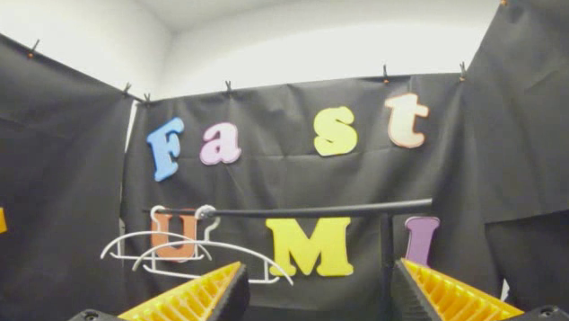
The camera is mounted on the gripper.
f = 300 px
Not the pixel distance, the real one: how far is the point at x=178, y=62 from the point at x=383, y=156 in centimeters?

211

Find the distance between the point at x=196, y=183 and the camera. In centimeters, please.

133

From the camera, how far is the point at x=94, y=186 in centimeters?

118

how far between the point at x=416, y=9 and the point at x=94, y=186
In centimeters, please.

270

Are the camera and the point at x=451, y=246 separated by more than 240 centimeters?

no

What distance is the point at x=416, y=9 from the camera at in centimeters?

197

